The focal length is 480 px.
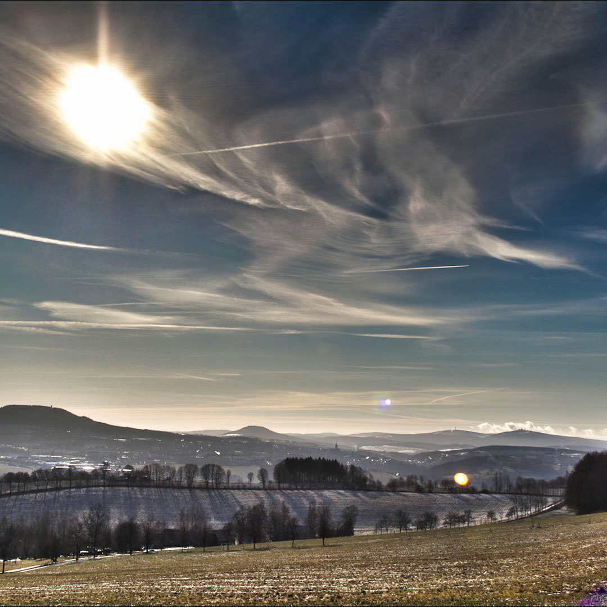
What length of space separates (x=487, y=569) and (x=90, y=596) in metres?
27.7

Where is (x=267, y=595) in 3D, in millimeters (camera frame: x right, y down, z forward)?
(-2110, 16993, 28156)

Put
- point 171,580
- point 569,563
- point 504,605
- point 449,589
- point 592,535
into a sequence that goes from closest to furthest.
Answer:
point 504,605 → point 449,589 → point 569,563 → point 171,580 → point 592,535

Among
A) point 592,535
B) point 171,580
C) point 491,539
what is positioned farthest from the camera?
point 491,539

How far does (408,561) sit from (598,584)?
2287 cm

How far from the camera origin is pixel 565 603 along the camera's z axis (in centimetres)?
2186

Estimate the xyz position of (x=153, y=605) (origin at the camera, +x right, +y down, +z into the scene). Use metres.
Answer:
(-8.33, 16.71, 26.81)

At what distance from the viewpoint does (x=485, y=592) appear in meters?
25.9

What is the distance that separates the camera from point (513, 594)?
24484 mm

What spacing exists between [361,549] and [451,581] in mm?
41480

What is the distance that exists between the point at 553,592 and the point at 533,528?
63555mm

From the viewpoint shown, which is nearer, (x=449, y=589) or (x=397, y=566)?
(x=449, y=589)

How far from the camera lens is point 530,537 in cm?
6072

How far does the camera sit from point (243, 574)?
42375 millimetres

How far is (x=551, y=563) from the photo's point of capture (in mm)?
34781

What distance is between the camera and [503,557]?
41.7 metres

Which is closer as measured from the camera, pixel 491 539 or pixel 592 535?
pixel 592 535

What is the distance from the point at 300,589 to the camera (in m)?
30.4

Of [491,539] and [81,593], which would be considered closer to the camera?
[81,593]

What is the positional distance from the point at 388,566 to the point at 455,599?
19.8 metres

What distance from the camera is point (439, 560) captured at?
44.2 m

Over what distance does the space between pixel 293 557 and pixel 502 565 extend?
3324cm

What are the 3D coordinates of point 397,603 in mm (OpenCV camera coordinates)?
(4673, 15000, 24156)
